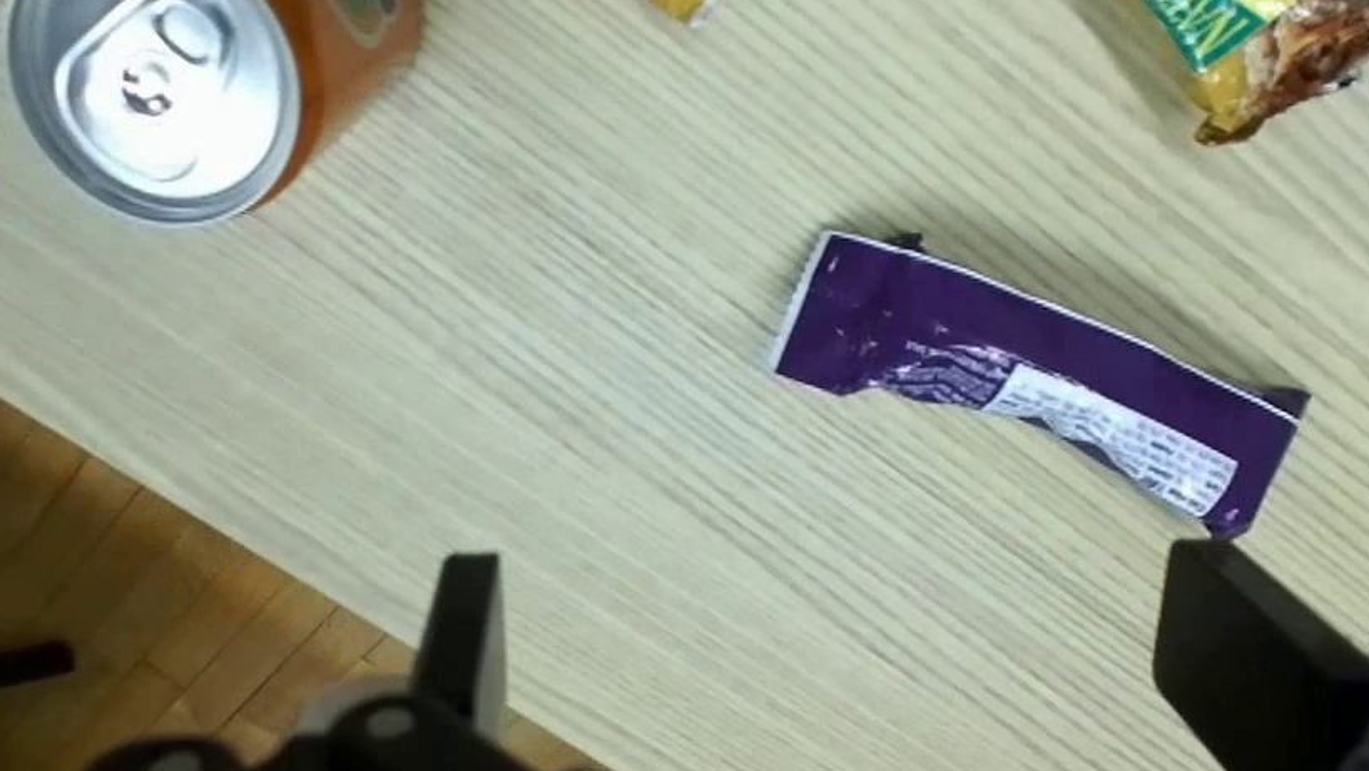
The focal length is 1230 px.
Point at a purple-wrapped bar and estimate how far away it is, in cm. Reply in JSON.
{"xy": [906, 326], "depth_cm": 31.5}
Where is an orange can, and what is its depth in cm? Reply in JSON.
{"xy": [216, 9], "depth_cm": 20.8}
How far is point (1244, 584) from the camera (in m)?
0.143
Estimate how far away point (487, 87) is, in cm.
31.7
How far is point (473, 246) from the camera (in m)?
0.336
